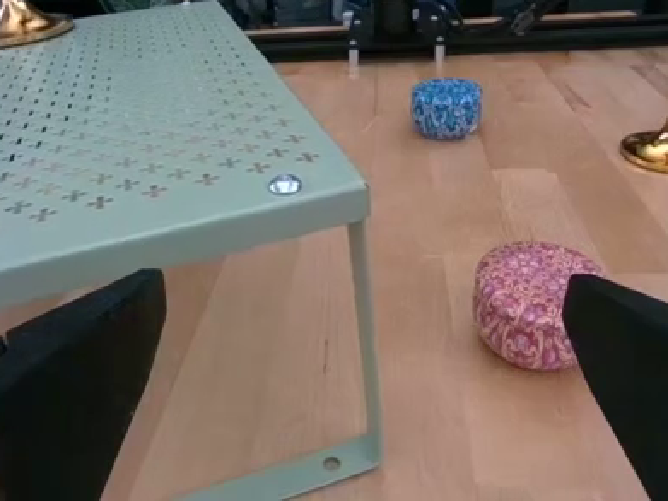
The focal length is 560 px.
how far away is the round blue patterned dish at (x=445, y=96) from the camera in this shot
approximately 48.7 centimetres

I'd like to know the width of the round blue patterned dish at (x=445, y=96).
approximately 5.9 centimetres

